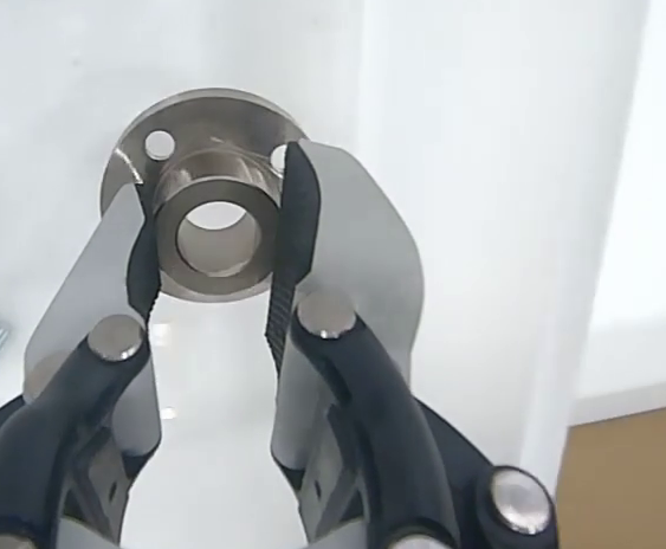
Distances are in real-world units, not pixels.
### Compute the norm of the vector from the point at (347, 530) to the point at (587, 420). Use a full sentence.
The estimated distance from the point at (587, 420) to the point at (347, 530) is 0.210 m.

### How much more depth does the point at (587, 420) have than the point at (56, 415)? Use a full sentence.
From the viewpoint, the point at (587, 420) is farther than the point at (56, 415) by approximately 0.178 m.

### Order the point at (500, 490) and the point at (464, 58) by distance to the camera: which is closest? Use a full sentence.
The nearer to the camera, of the point at (500, 490) and the point at (464, 58), is the point at (500, 490).

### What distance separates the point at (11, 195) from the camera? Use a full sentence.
The range from the camera to the point at (11, 195) is 0.164 m.

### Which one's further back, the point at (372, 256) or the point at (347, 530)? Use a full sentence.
Of the point at (372, 256) and the point at (347, 530), the more remote from the camera is the point at (372, 256).

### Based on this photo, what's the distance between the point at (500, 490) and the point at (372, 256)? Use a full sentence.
The distance separating the point at (500, 490) and the point at (372, 256) is roughly 0.039 m.

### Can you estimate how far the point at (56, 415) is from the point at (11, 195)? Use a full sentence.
The Euclidean distance from the point at (11, 195) to the point at (56, 415) measures 0.116 m.

